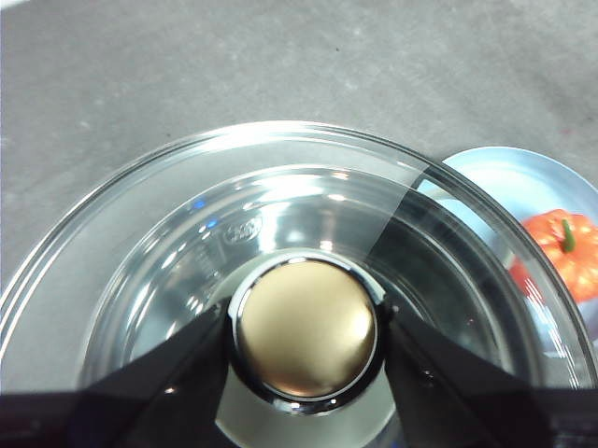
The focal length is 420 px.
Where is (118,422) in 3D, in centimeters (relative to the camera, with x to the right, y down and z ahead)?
(-2.8, 3.0, 6.4)

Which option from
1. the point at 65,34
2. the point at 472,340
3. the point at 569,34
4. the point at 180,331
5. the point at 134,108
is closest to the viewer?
the point at 180,331

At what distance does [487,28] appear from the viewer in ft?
1.832

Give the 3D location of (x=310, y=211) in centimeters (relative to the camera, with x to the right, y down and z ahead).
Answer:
(0.2, -0.6, 19.2)

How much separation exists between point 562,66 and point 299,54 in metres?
0.327

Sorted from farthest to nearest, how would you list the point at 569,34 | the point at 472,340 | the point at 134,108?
the point at 569,34, the point at 134,108, the point at 472,340

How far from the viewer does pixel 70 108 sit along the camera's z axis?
0.467m

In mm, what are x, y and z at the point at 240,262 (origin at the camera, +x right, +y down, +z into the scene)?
(-29, 17, 188)

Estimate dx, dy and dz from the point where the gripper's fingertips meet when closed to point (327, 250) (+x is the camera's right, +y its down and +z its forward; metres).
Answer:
(0.010, -0.015, 0.060)

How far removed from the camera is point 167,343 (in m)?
0.099

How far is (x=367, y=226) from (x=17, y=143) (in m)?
0.423

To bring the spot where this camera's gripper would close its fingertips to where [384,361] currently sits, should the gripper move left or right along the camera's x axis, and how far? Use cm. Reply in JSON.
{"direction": "right", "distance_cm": 2.1}

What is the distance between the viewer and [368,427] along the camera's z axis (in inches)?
4.85

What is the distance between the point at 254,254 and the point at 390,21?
1.571ft

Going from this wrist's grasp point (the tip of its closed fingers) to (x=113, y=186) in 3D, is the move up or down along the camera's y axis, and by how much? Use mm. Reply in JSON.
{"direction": "up", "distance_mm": 43}

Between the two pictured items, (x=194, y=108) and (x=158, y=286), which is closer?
(x=158, y=286)

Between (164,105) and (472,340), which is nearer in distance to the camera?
(472,340)

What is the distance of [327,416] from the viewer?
0.389 ft

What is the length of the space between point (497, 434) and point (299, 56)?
51.4 centimetres

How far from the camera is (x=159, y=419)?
3.02 inches

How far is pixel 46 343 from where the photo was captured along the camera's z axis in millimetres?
354

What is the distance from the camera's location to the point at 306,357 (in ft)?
0.344

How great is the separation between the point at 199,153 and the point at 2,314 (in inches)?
3.86

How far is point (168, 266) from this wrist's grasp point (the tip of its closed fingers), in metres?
0.077

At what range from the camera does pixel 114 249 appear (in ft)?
1.186

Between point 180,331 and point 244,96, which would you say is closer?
point 180,331

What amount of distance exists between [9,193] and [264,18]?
1.178 feet
